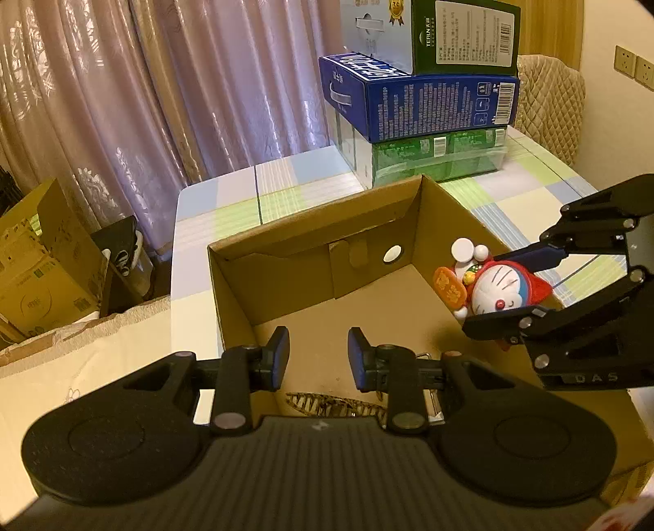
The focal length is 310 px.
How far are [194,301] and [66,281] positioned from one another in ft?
2.202

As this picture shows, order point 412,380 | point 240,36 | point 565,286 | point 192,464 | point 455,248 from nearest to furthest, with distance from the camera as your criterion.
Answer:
1. point 192,464
2. point 412,380
3. point 455,248
4. point 565,286
5. point 240,36

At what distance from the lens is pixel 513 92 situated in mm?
366

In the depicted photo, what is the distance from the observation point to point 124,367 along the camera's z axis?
60.0 cm

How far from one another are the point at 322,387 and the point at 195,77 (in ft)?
4.139

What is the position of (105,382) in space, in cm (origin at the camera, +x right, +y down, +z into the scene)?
(-53.4, 30.7, 57.4)

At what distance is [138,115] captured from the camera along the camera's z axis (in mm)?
1056

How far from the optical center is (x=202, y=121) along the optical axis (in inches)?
46.21

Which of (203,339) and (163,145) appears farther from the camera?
(163,145)

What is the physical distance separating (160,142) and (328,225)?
1.270 meters

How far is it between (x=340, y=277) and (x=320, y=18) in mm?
1303

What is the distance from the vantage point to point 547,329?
10.7cm

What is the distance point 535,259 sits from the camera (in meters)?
0.157

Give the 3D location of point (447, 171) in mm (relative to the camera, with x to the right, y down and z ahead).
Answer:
(209, -143, 457)

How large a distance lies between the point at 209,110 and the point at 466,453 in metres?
1.400

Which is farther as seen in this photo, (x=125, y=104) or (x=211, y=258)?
(x=125, y=104)

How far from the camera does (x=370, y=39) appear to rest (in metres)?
0.397

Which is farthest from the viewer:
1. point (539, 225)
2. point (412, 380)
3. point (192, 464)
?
point (539, 225)

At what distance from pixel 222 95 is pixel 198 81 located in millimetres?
137

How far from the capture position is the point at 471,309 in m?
0.173

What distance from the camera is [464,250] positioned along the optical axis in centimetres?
18.1

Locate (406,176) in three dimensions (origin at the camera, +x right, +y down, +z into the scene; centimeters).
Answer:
(13.1, -12.5, 43.9)

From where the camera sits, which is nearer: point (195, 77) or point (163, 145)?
point (195, 77)
